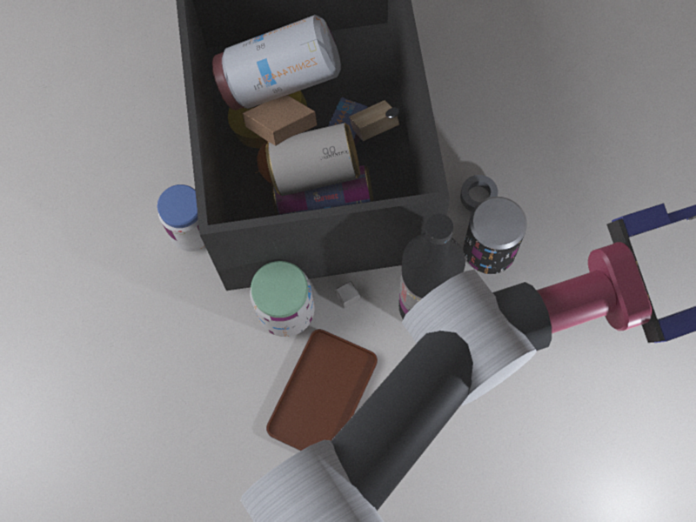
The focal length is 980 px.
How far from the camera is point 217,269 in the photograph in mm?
1284

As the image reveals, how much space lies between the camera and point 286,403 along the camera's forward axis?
4.310 ft

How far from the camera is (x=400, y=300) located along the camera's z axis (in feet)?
4.27

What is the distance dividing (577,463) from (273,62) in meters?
0.65

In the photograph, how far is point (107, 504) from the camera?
127.9 centimetres

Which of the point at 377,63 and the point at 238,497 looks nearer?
the point at 238,497

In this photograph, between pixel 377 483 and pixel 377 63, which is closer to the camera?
pixel 377 483

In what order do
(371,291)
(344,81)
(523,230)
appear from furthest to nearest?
(344,81) > (371,291) > (523,230)

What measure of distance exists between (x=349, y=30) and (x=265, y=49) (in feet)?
0.92

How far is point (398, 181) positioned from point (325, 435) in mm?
379

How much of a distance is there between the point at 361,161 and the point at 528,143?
9.64 inches

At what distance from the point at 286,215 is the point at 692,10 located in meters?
0.76

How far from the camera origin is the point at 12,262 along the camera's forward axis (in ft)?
4.57

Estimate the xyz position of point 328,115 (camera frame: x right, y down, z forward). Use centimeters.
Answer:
(-2.9, -21.5, 145.4)

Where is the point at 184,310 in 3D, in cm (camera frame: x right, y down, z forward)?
(-22.7, 6.8, 136.4)

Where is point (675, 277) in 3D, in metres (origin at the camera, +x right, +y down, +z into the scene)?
(0.453, 0.022, 1.361)

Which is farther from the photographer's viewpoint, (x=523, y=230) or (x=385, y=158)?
(x=385, y=158)

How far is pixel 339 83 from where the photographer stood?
1.47 m

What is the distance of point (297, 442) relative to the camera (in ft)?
4.25

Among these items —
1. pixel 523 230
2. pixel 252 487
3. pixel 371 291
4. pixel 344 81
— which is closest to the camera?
pixel 252 487

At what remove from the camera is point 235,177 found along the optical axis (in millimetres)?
1425

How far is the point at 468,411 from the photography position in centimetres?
130.7

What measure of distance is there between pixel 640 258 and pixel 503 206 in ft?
0.77
